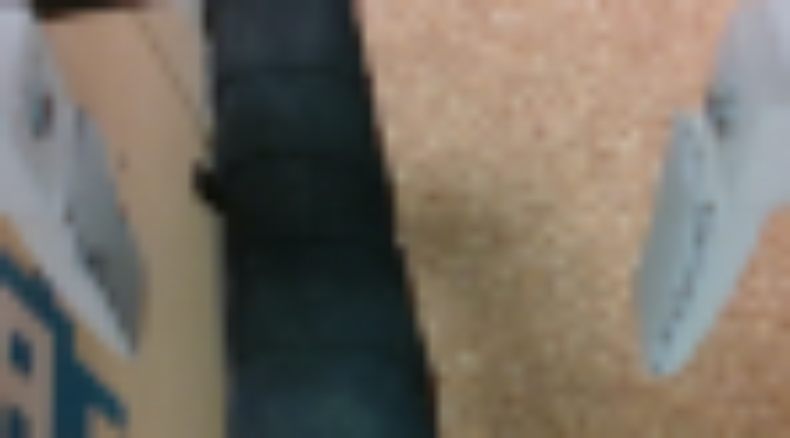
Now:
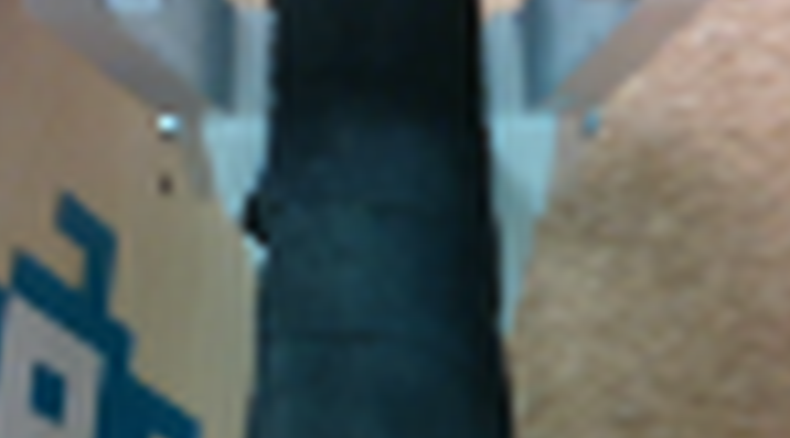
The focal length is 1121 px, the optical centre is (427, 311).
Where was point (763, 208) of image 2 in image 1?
out of view
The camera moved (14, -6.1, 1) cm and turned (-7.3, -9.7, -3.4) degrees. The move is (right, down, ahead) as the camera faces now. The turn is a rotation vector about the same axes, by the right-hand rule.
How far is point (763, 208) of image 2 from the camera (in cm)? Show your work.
In image 1: out of view, so can't triangulate
Depth ≈ 27.9 cm
